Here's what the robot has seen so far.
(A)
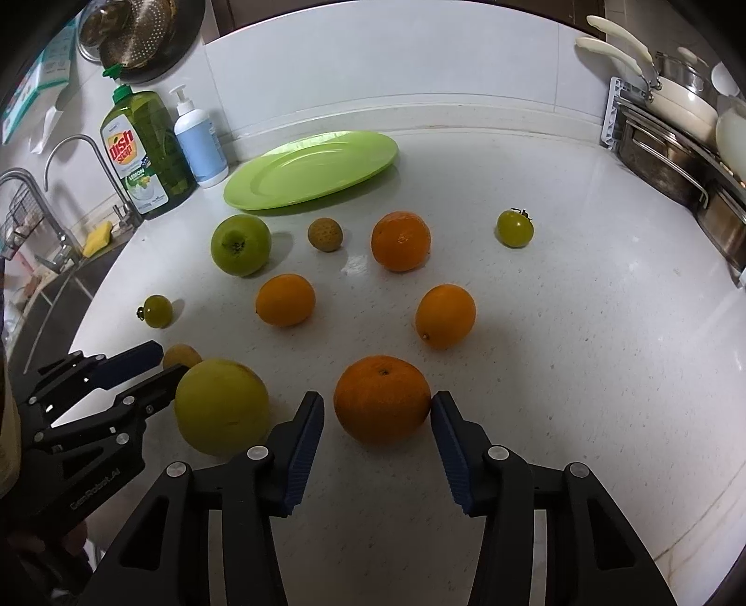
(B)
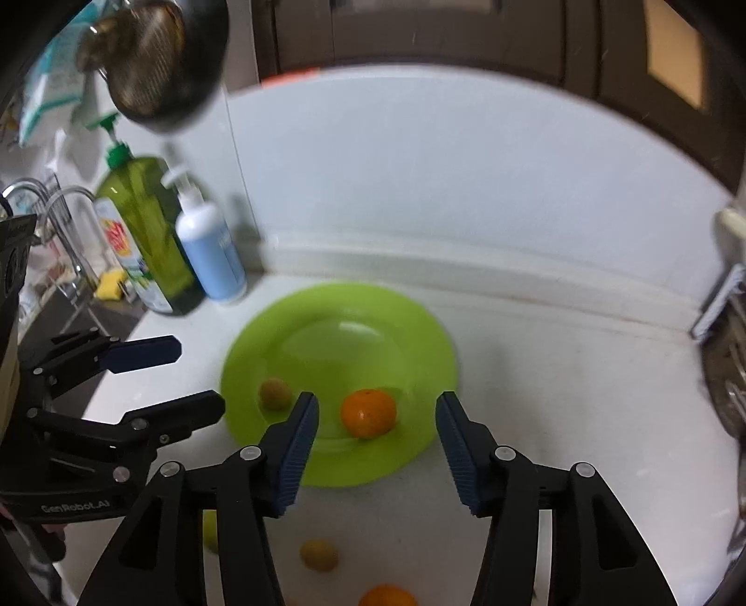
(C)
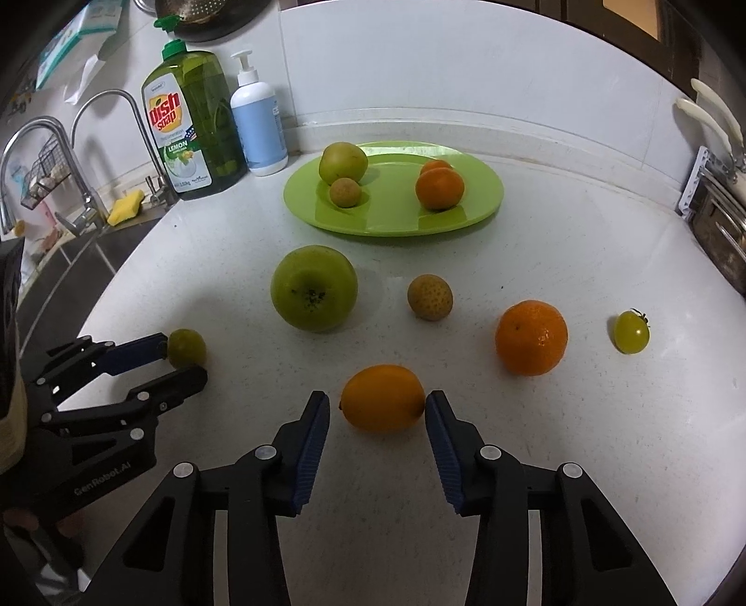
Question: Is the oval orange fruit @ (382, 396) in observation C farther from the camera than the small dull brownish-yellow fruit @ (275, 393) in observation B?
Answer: No

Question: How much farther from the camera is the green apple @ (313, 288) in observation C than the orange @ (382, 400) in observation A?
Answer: 3.9 cm

